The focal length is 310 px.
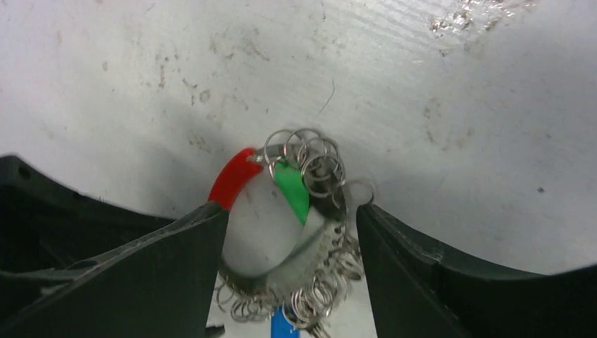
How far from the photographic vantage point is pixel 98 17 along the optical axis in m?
0.218

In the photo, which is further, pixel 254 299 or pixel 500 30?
pixel 254 299

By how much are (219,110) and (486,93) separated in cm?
14.4

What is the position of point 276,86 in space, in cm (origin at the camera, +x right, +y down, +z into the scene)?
(-1.2, -4.6, 17.0)

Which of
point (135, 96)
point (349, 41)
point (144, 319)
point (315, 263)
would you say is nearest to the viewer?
point (144, 319)

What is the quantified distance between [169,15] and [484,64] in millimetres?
177

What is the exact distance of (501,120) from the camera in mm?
127

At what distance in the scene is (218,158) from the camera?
0.206 meters

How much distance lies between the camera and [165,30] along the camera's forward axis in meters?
0.194

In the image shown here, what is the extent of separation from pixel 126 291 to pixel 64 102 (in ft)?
0.932

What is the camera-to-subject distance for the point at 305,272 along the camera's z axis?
0.193 meters

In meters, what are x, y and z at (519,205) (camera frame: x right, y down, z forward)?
(0.096, 0.016, 0.133)

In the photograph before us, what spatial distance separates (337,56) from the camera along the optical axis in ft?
0.492

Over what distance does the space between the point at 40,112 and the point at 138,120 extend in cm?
14.6

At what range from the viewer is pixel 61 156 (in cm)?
30.2

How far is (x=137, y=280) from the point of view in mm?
67

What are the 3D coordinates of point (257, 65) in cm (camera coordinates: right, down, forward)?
(-2.3, -5.8, 17.2)

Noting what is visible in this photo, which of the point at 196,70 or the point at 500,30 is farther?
the point at 196,70

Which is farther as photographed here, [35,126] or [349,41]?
[35,126]

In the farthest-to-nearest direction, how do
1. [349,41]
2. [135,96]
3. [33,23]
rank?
[33,23], [135,96], [349,41]

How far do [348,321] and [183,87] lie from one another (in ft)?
0.609

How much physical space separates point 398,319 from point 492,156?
0.279 ft

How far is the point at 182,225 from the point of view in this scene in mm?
105
